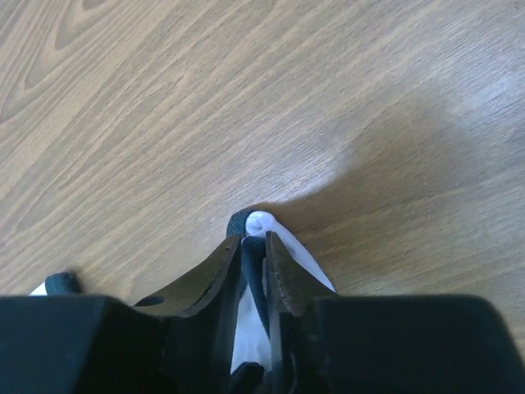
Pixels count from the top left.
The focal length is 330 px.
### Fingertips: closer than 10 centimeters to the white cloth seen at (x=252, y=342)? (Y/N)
Y

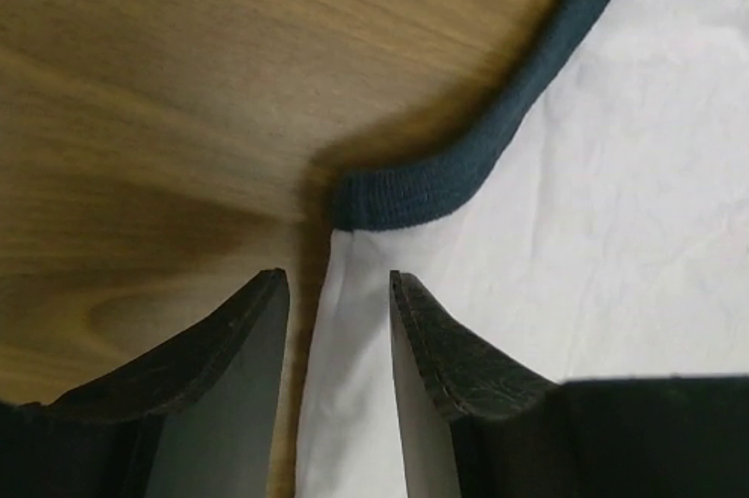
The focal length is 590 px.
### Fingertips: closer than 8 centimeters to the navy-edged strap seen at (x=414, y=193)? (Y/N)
Y

